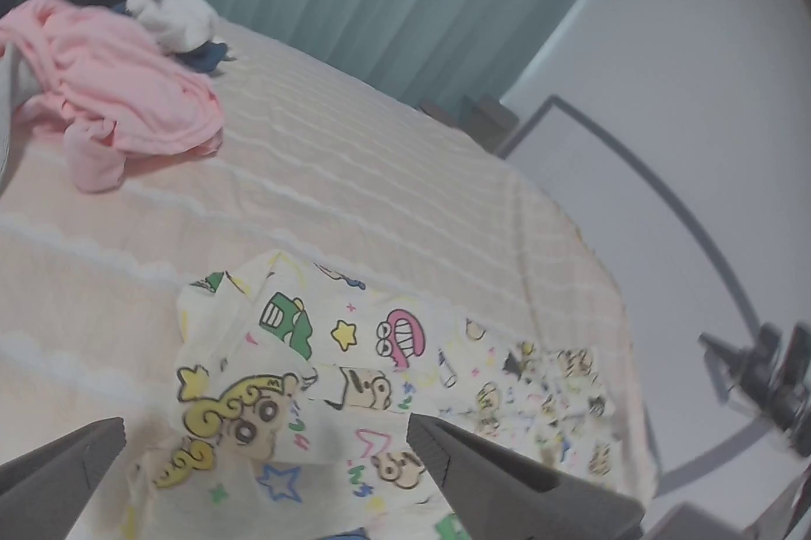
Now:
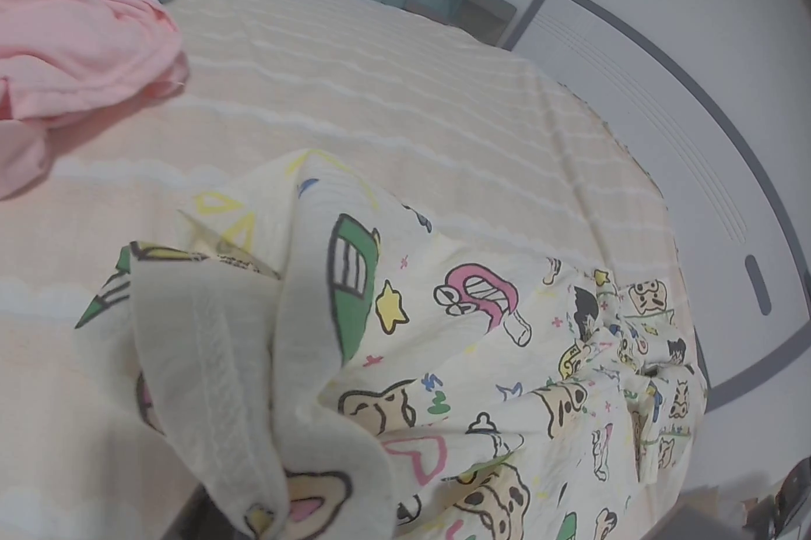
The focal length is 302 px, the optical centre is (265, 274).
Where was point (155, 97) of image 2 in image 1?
[197, 155]
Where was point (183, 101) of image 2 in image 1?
[214, 161]
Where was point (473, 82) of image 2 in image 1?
[454, 181]
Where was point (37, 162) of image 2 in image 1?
[117, 177]
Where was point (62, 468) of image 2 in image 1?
[96, 346]
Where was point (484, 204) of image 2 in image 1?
[417, 273]
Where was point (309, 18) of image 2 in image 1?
[324, 110]
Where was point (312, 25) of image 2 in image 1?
[324, 117]
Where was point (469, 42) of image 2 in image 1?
[464, 145]
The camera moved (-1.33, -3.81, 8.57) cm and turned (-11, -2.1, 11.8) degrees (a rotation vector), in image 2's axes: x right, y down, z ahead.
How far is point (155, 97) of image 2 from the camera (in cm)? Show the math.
Match in image 1: (197, 155)
Lens distortion: too large to triangulate
Depth ≈ 18.4 cm
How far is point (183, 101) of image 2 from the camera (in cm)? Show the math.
Match in image 1: (214, 161)
Lens distortion: too large to triangulate
Depth ≈ 19.1 cm
